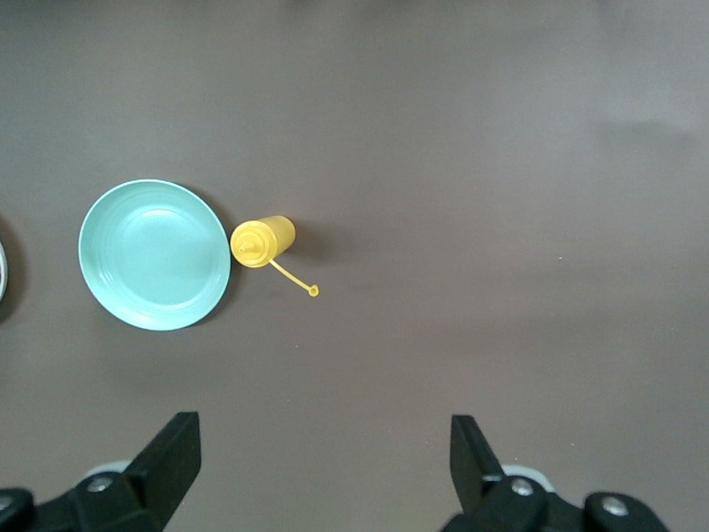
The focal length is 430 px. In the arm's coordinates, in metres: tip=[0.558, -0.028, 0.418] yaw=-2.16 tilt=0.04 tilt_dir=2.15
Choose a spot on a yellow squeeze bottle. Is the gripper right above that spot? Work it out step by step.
Yellow squeeze bottle: at (259, 241)
Where the gripper would land: (350, 265)
Gap right in the picture ≈ -0.086 m
Gap up in the picture ≈ 0.048 m
Picture right, in the arm's axes = (cos(yaw), sin(yaw)) = (cos(-2.16), sin(-2.16)) = (-0.556, -0.831)
Picture up, in the arm's axes = (-sin(yaw), cos(yaw)) = (0.831, -0.556)
Move = gap right × picture right + gap up × picture up = -0.086 × (-0.556, -0.831) + 0.048 × (0.831, -0.556) = (0.088, 0.045) m
Target = tip + move = (0.558, -0.028) + (0.088, 0.045) = (0.646, 0.017) m
Length of the move = √(0.088² + 0.045²) = 0.099 m
Lined up (within 0.02 m)? 0.099 ≥ 0.02, so no
